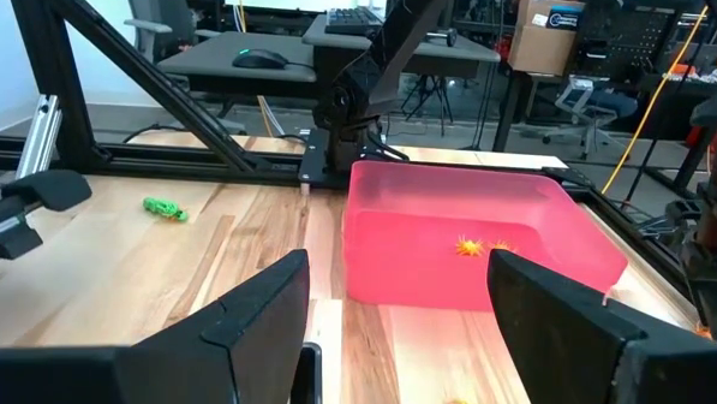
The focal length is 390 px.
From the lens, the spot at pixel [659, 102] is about 2.03 meters away.
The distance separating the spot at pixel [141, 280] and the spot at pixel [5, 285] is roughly 0.11 meters.
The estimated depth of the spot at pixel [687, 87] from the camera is 2.03 meters.
